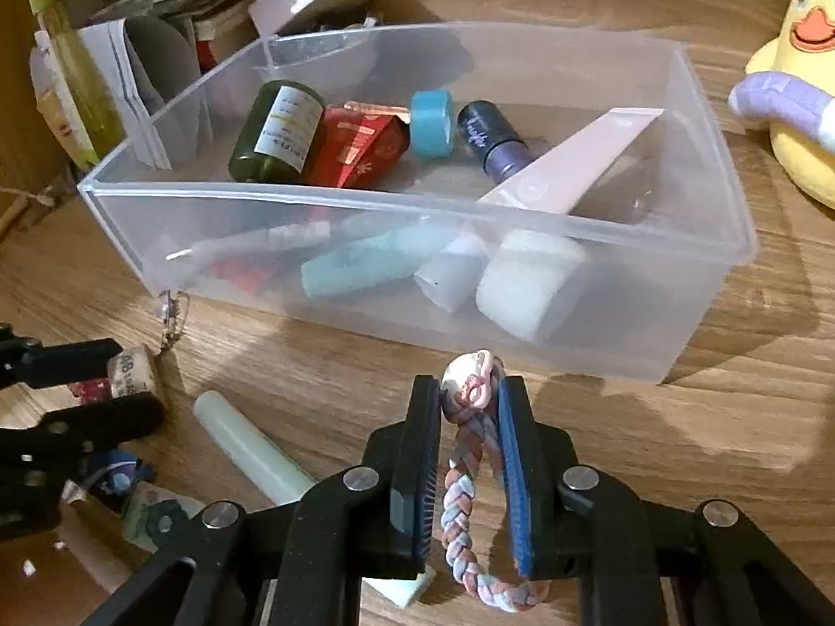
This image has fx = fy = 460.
What's the camera's distance to the blue tape roll seen at x=432, y=110? A rough figure will do. Tell me briefly.
=> It's about 23cm away.
Is the blue tape roll seen at x=432, y=110 small enough across to fit a 4cm opening?
=> yes
